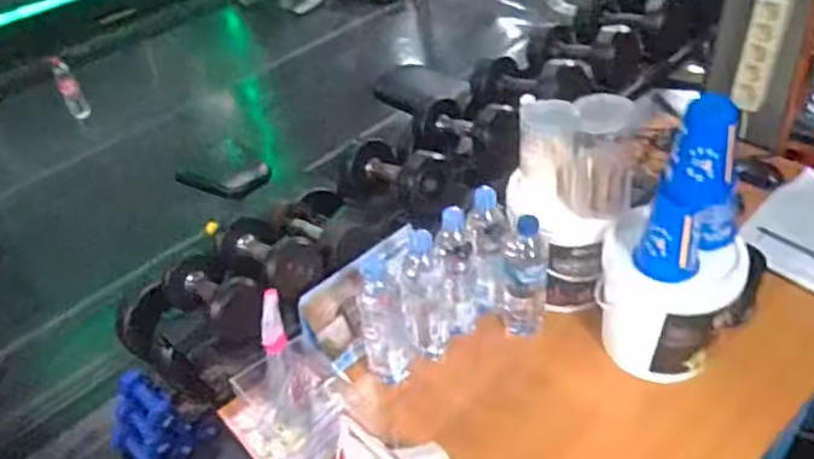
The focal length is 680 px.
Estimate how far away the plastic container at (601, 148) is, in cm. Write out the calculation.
Edges: (603, 93), (590, 218)
Actual span ~ 20.0 cm
Span in pixels = sqrt((603 - 590)**2 + (218 - 93)**2) = 126 px
Distance = focal length * actual span / span in pixels = 680 * 20.0 / 126 = 107.9 cm
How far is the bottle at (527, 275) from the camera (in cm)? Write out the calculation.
Edges: (524, 214), (524, 335)
Actual span ~ 20.0 cm
Span in pixels = 335 - 214 = 121 px
Distance = focal length * actual span / span in pixels = 680 * 20.0 / 121 = 112.4 cm
